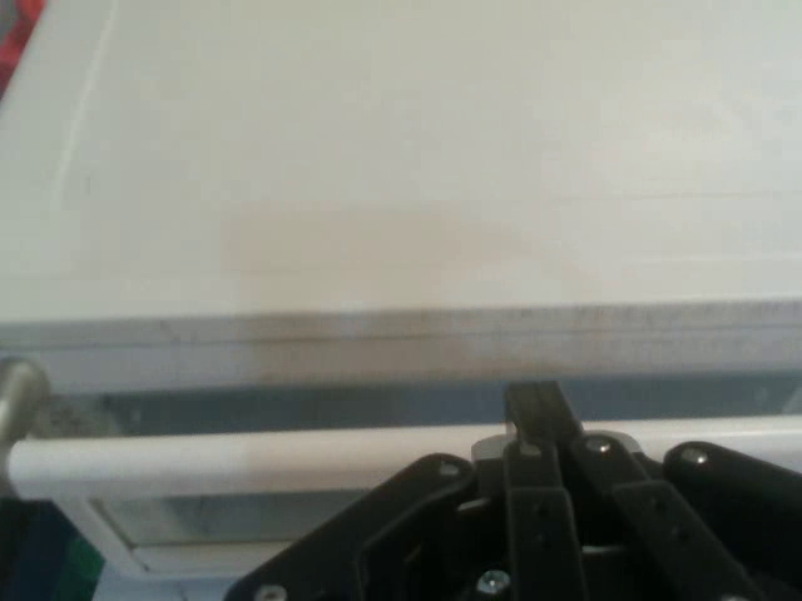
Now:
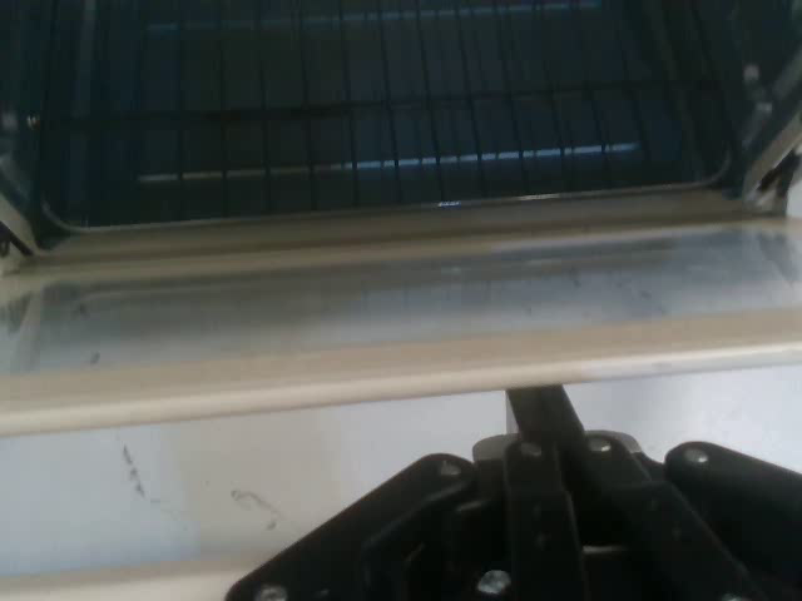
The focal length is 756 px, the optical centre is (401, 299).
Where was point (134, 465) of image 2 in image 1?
out of view
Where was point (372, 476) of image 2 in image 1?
out of view
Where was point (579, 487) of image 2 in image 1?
on the gripper
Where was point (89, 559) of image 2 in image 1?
out of view
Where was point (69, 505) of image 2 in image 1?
out of view
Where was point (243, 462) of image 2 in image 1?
out of view
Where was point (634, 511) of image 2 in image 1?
on the gripper
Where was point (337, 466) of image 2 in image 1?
out of view
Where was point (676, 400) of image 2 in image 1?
out of view
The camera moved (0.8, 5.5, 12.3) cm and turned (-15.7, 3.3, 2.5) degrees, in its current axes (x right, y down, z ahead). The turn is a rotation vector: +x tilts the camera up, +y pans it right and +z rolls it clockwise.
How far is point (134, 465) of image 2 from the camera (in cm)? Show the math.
Match in image 1: out of view, so can't triangulate
Depth ≈ 37.7 cm
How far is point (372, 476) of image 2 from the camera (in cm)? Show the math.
Match in image 1: out of view, so can't triangulate
Depth ≈ 37.9 cm
